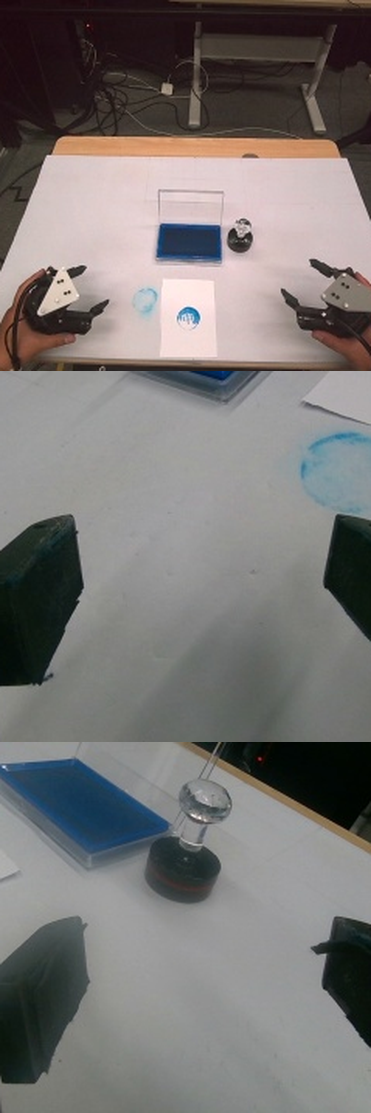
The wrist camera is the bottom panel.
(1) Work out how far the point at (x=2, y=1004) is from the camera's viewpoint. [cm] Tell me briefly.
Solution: The point at (x=2, y=1004) appears at a camera distance of 6.3cm.
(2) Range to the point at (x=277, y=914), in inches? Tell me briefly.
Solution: The depth of the point at (x=277, y=914) is 10.4in.
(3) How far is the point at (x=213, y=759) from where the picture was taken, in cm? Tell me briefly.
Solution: The point at (x=213, y=759) appears at a camera distance of 26.7cm.
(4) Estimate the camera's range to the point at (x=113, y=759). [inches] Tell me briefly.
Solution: In this image, the depth of the point at (x=113, y=759) is roughly 15.5in.
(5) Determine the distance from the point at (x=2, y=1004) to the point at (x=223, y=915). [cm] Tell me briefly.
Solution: distance from the point at (x=2, y=1004) to the point at (x=223, y=915) is roughly 19.2cm
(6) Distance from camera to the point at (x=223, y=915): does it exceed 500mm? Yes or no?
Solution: No.
